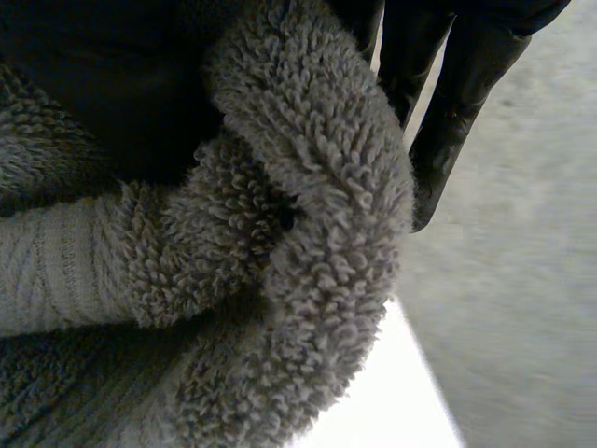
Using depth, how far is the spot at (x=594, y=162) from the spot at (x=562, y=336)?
11.1 inches
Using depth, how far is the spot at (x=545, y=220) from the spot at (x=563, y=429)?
16.5 inches
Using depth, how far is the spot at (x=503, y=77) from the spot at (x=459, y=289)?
11.9 inches
